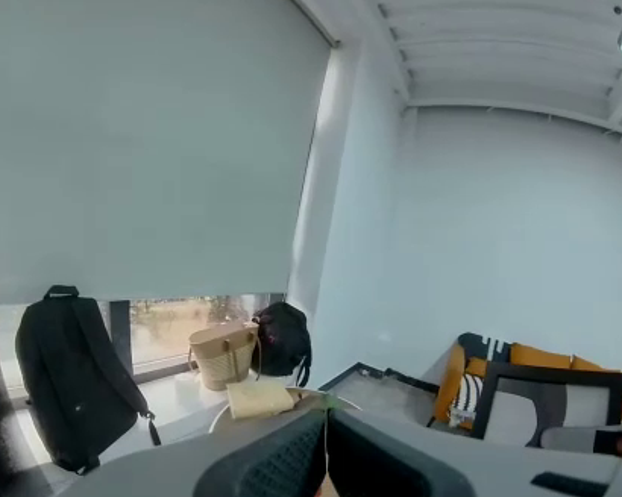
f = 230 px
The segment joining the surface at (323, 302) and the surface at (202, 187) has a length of three feet.
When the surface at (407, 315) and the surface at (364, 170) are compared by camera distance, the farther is the surface at (407, 315).
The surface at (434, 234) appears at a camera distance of six feet.
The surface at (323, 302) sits five feet from the camera.
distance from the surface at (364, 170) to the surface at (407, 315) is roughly four feet
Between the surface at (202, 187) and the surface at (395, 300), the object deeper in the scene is the surface at (395, 300).
